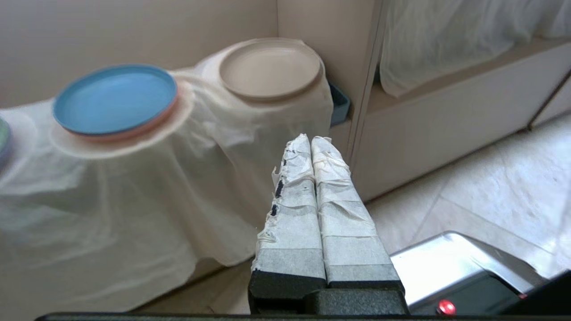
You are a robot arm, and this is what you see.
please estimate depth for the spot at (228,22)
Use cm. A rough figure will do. approx. 70 cm
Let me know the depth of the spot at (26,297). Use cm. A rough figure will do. approx. 42 cm
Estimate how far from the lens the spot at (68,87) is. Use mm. approx. 497 mm
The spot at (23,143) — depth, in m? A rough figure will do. approx. 0.44 m
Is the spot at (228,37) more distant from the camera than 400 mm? yep
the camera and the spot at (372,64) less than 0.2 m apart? nope
